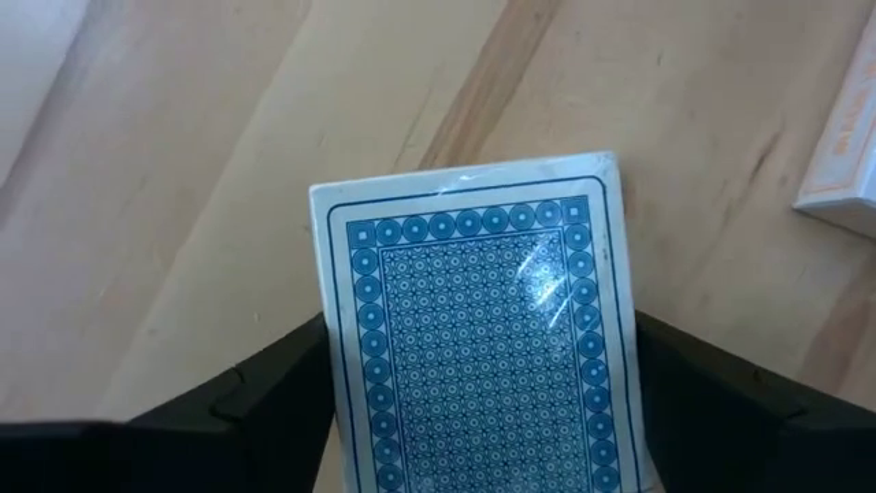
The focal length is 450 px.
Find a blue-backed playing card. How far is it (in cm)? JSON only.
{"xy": [472, 254], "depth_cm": 9.0}
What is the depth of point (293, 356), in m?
0.080
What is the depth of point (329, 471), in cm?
10.8
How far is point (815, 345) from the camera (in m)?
0.106
